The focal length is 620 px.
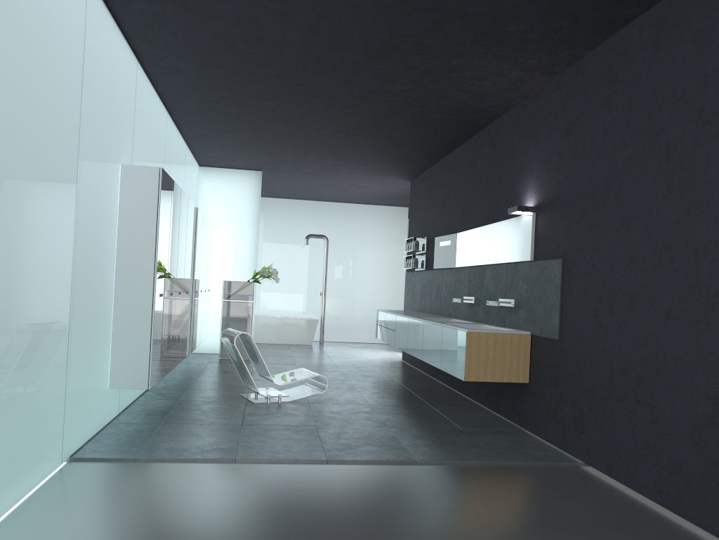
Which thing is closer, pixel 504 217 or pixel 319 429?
pixel 319 429

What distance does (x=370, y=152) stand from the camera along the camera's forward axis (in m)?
10.6

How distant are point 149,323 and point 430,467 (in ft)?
10.1

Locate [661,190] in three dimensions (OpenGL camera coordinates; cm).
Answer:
(226, 69, -467)

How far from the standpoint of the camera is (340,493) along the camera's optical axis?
4496 mm

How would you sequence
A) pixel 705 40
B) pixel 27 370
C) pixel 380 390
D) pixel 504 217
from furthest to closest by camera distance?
pixel 380 390 → pixel 504 217 → pixel 705 40 → pixel 27 370

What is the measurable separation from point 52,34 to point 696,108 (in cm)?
441

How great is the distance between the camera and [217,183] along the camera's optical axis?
1263cm

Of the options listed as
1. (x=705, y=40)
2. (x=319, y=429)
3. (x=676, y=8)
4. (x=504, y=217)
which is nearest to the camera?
(x=705, y=40)

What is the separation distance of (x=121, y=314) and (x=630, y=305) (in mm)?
4674

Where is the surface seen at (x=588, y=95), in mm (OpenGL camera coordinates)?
(2147, 1760, -5848)

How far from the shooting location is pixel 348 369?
1126 cm

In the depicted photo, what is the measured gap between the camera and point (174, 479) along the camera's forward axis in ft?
15.2

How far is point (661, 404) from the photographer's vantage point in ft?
14.9

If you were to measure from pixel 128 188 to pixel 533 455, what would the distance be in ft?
15.3

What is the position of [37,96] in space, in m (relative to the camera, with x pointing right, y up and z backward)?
(-2.04, 1.18, -3.94)

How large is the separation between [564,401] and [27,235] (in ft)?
15.7

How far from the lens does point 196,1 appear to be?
17.1 ft

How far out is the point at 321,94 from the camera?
7.54 metres

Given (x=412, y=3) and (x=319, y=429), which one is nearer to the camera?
(x=412, y=3)

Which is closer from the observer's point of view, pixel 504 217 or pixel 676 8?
pixel 676 8

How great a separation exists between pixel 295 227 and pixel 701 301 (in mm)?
13217

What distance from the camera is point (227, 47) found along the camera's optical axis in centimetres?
618
